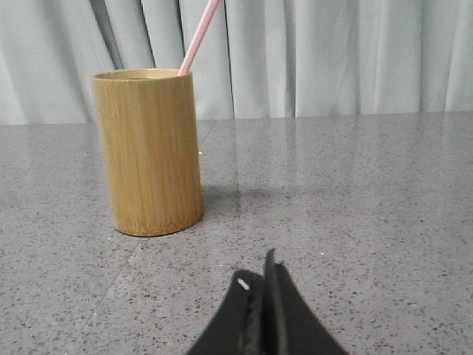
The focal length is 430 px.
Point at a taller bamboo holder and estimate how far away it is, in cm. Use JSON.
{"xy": [147, 151], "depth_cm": 34.1}
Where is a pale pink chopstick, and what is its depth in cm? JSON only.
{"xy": [201, 24], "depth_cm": 34.8}
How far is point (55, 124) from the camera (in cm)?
80.6
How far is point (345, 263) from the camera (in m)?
0.315
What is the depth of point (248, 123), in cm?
74.6
